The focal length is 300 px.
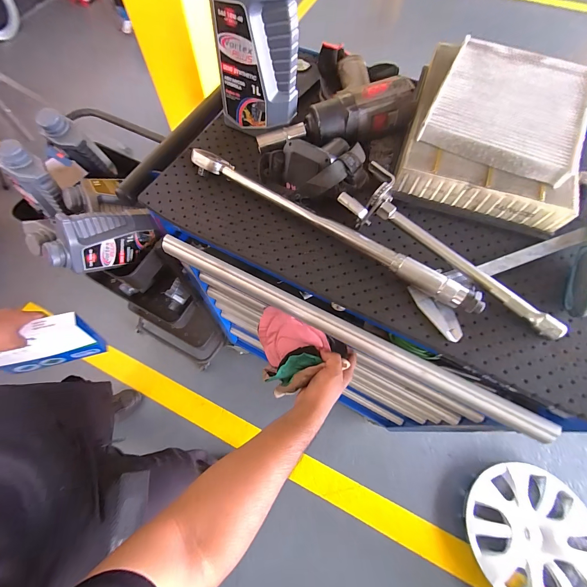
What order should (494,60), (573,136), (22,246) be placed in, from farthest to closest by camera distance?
(22,246), (494,60), (573,136)

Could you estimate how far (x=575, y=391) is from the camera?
13.58 inches

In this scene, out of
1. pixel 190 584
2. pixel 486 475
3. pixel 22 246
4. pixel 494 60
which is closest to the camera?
pixel 190 584

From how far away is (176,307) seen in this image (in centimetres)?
90.1

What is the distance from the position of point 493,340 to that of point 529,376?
5.1cm

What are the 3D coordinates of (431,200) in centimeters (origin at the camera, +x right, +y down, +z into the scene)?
(19.3, -13.0, 43.5)

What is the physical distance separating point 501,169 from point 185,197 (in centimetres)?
43.2

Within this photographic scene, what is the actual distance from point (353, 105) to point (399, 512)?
1241mm

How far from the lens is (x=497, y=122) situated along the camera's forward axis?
40.8 centimetres

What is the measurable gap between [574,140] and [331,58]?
374 mm

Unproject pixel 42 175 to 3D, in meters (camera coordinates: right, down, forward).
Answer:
(-0.514, -0.240, 0.584)

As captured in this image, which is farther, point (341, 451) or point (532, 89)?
point (341, 451)

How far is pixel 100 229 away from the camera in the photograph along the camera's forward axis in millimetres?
567

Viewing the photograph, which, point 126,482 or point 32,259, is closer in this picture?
point 126,482

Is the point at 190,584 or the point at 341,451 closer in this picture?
the point at 190,584

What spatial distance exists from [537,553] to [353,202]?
1332 millimetres

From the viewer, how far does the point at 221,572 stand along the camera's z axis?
290 millimetres

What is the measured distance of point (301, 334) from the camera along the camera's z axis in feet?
1.60

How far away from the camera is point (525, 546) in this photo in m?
0.99

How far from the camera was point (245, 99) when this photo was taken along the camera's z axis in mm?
447

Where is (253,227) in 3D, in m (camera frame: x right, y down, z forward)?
(-0.059, -0.094, 0.427)

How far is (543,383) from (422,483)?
97.9cm

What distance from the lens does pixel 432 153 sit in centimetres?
41.9
